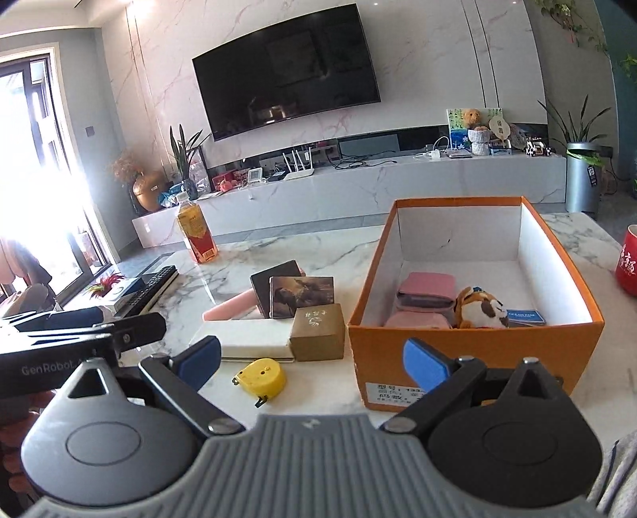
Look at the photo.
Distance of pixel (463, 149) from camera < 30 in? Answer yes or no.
no
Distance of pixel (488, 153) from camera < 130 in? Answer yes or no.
yes
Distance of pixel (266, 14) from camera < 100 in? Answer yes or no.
yes
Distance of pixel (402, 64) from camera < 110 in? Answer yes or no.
yes
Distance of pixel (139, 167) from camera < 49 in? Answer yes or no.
no
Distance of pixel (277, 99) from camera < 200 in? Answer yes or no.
yes
